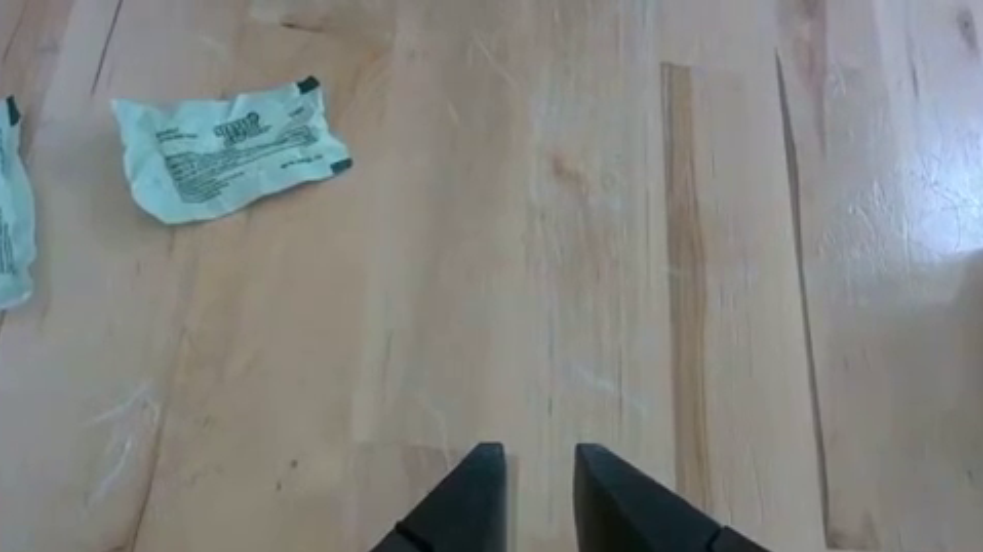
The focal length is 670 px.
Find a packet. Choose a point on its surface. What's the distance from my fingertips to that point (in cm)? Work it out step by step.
Where the fingertips would meet: at (555, 481), depth ~ 10.9 cm
Packet: at (218, 152), depth ~ 17.7 cm
Ahead = object depth - fingertip depth = 17.7 - 10.9 = 6.8 cm
Right of the fingertips ~ -8.3 cm
Down from the fingertips ~ -7.5 cm
Straight-line distance = sqrt(ahead**2 + right**2 + down**2) = sqrt(6.8**2 + (-8.3)**2 + (-7.5)**2) = 13.1 cm
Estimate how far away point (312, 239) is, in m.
0.179
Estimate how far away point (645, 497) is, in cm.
8.7
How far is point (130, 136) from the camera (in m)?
0.171
